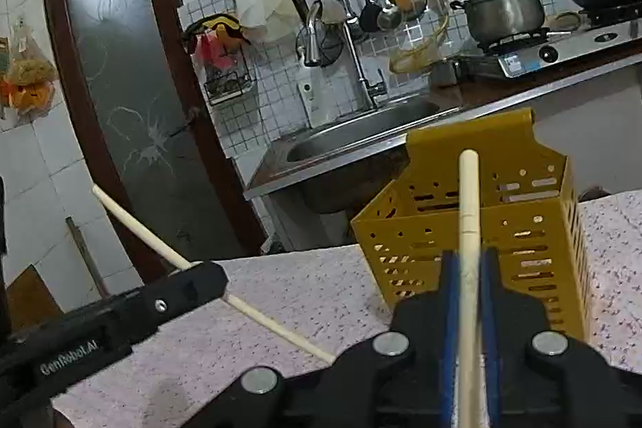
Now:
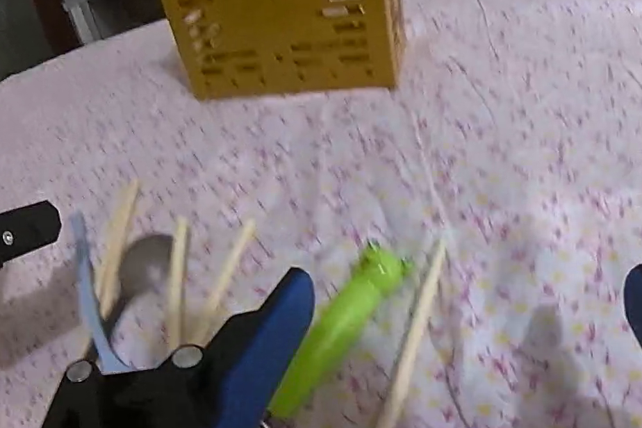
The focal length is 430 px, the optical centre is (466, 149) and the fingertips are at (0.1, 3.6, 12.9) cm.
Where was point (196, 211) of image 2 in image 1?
out of view
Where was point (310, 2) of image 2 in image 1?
[505, 269]
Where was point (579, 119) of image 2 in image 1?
out of view
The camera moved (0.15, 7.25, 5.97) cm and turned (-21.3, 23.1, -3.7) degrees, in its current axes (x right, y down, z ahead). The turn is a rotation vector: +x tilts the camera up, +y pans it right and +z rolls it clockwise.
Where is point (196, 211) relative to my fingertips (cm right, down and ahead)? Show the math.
Match in image 1: out of view, so can't triangulate
Depth ≈ 18.7 cm
Right of the camera ≈ -13.8 cm
Down from the camera ≈ 3.2 cm
From the fingertips = (right, down, depth) - fingertips = (-13.8, 3.2, 18.7) - (0.1, 3.6, 12.9) = (-13.9, -0.4, 5.8) cm
Would closing now pinch that exact spot? no
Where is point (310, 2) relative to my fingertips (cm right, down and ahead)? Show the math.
Match in image 1: (505, 269)
Lens distortion: too large to triangulate
Depth ≈ 22.3 cm
Right of the camera ≈ -8.9 cm
Down from the camera ≈ -8.4 cm
From the fingertips = (right, down, depth) - fingertips = (-8.9, -8.4, 22.3) - (0.1, 3.6, 12.9) = (-9.0, -12.0, 9.4) cm
Would closing now pinch that exact spot? no
